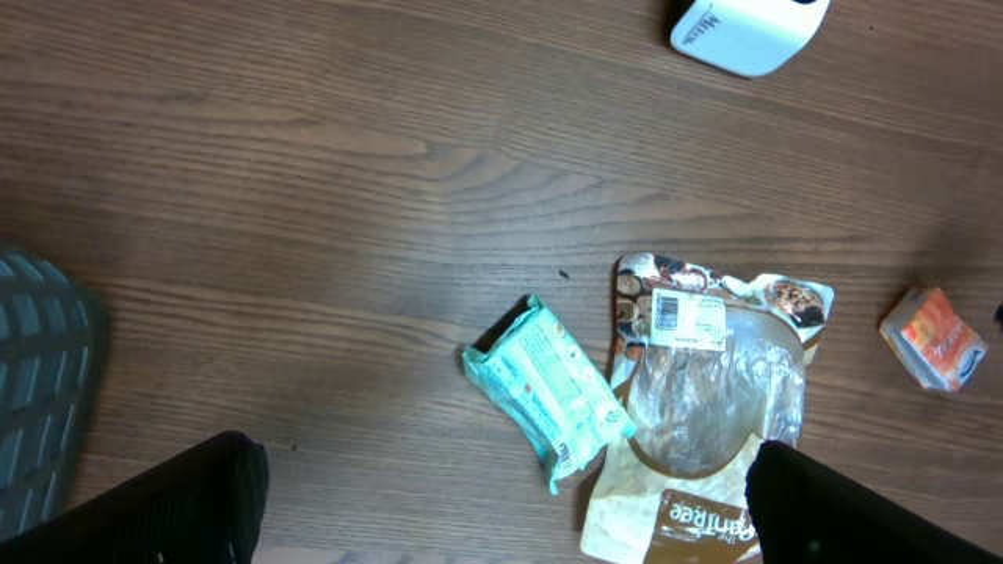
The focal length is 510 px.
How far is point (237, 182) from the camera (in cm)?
33.0
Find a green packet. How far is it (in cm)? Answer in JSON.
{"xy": [527, 365], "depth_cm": 33.6}
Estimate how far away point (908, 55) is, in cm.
43.7
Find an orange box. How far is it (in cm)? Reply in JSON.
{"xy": [937, 347], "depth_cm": 40.8}
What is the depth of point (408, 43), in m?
0.354
